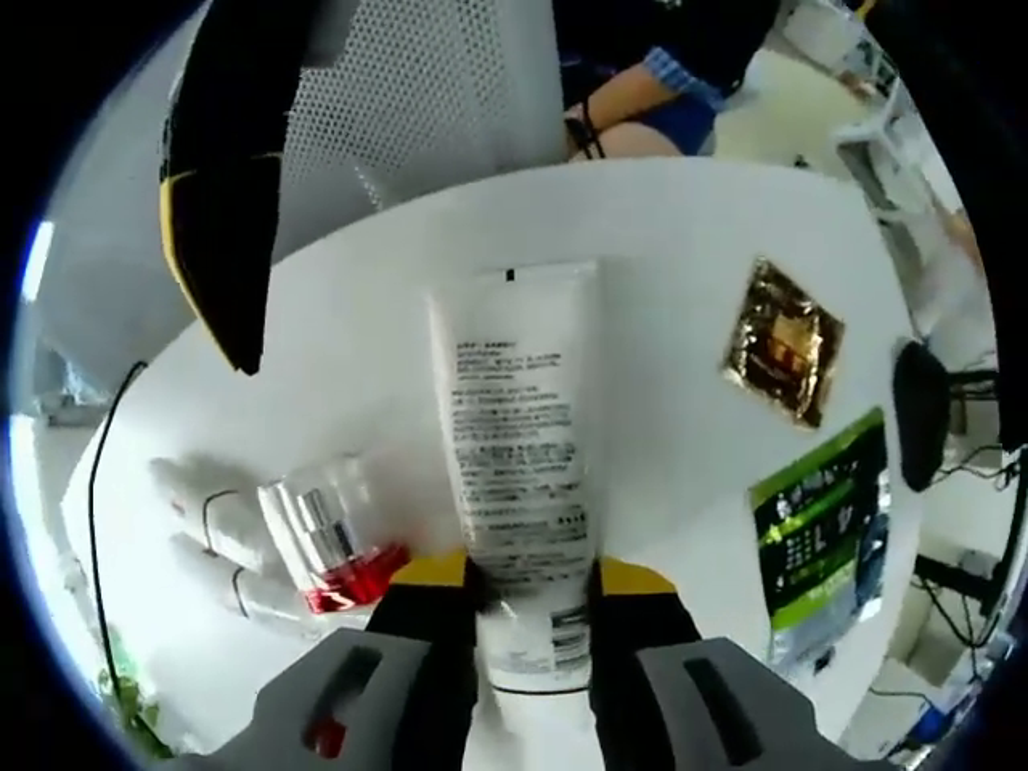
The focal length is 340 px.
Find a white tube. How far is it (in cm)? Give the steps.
Position in the image: (511, 330)
Edge pixels: (452, 483), (585, 477)
Span in the image = sqrt((585 - 452)**2 + (483 - 477)**2) = 133 px
Physical span ~ 4.1 cm
Distance = focal length * physical span / span in the image = 340 * 4.1 / 133 = 10.5 cm
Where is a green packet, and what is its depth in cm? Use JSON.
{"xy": [819, 509], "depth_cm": 11.7}
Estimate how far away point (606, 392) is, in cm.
12.1
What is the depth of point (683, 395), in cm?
12.1
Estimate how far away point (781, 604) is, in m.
0.116
